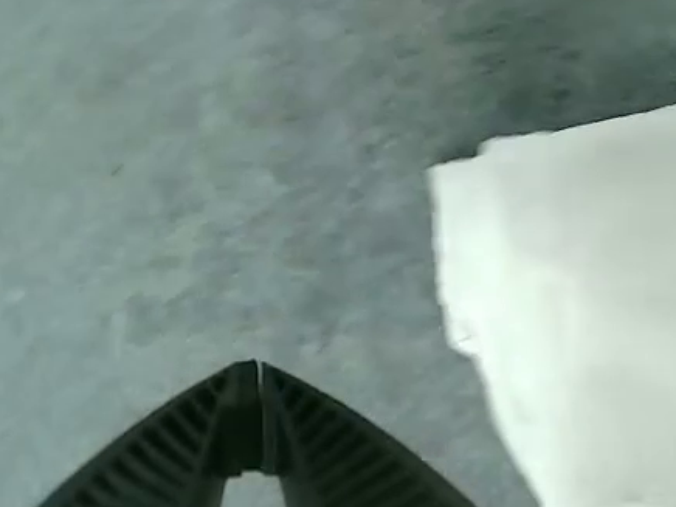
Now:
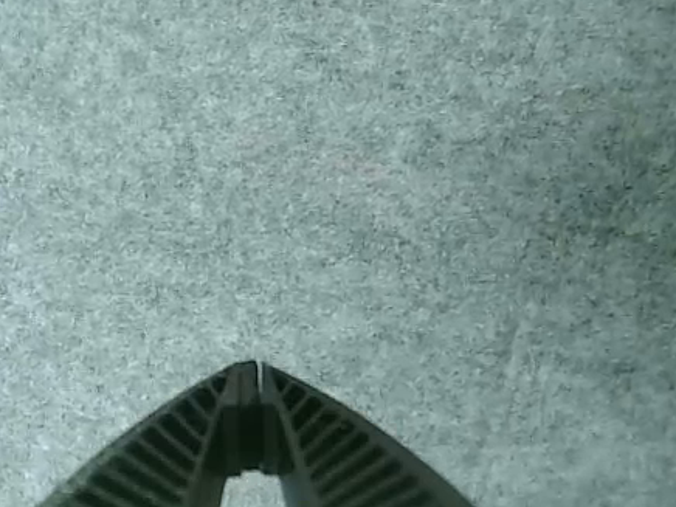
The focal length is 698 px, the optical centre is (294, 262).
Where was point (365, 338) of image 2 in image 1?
out of view
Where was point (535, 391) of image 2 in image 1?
hidden
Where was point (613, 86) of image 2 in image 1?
[281, 202]
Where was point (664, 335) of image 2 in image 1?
[418, 406]
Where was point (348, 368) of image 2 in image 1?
out of view
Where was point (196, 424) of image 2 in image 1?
on the gripper
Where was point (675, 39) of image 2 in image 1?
[315, 141]
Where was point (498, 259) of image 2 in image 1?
hidden
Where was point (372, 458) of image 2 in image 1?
on the gripper
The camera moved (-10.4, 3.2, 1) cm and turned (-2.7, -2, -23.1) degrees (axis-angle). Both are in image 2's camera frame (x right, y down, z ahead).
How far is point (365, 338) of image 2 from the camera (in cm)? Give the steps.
In image 1: out of view, so can't triangulate
Depth by eye ≈ 28.4 cm
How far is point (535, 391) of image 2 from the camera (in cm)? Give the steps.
In image 1: hidden, so can't triangulate
Depth by eye ≈ 27.0 cm
